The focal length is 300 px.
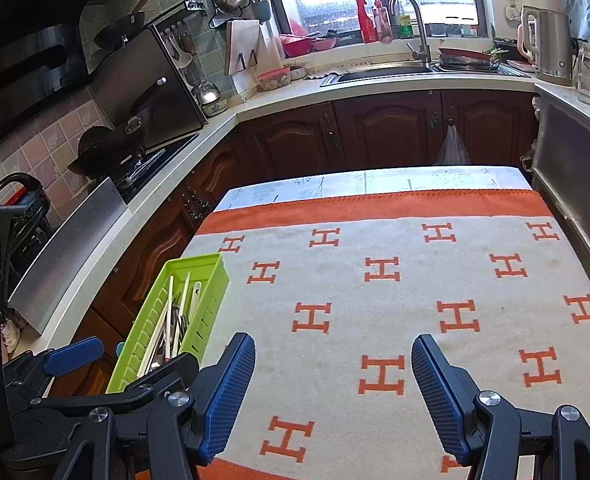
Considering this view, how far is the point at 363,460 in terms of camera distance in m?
0.207

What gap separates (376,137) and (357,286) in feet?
2.480

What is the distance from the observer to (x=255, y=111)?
990 millimetres

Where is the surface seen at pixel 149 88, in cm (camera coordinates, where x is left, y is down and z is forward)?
(36.3, -37.0, 58.8)

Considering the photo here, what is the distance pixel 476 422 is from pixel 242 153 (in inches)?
43.34

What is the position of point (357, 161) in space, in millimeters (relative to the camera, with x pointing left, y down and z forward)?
(-223, -289, 1038)

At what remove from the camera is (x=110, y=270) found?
490mm

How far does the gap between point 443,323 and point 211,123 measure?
100.4 centimetres

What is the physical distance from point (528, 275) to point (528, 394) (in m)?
0.166

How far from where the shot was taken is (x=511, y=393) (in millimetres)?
200

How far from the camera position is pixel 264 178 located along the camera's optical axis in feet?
3.857

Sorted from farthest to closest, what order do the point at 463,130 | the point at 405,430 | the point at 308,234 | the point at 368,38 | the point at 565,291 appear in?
1. the point at 368,38
2. the point at 463,130
3. the point at 308,234
4. the point at 565,291
5. the point at 405,430

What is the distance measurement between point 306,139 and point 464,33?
40.57 inches

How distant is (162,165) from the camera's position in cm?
74.8

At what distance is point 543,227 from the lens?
13.28 inches

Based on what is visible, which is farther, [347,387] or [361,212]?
[361,212]

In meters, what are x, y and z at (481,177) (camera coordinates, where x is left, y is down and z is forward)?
(-0.356, -0.131, 0.482)

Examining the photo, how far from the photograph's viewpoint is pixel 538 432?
48 millimetres

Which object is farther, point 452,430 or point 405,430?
point 405,430

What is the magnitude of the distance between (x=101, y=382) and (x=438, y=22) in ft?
5.984

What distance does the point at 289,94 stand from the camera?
1013 millimetres

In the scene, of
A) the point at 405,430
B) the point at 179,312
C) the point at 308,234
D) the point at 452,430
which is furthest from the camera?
the point at 308,234

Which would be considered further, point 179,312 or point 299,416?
point 179,312
